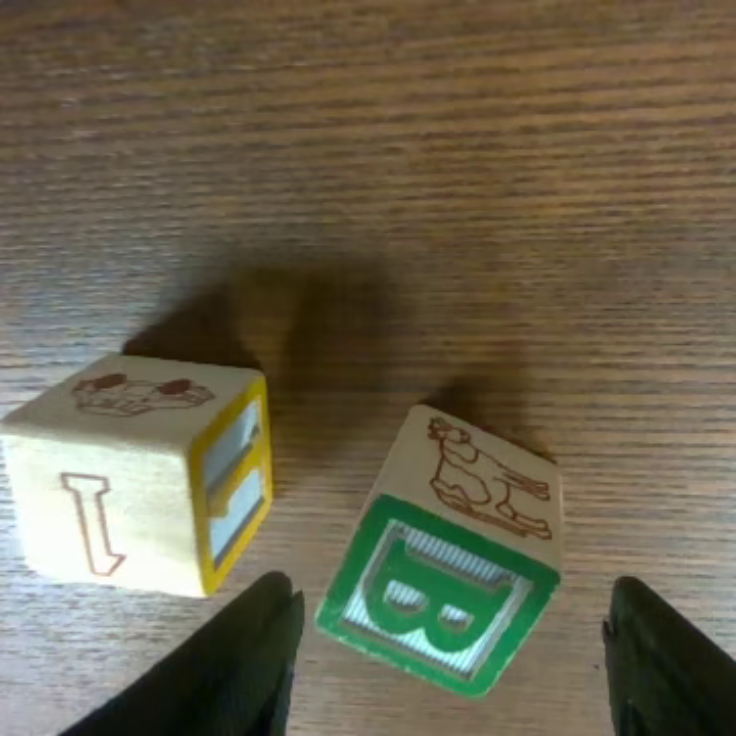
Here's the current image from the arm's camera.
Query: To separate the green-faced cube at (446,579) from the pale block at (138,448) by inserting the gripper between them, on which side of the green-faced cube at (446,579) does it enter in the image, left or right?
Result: Left.
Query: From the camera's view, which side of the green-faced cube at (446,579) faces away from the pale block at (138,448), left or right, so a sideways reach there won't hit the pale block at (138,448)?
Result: Right.
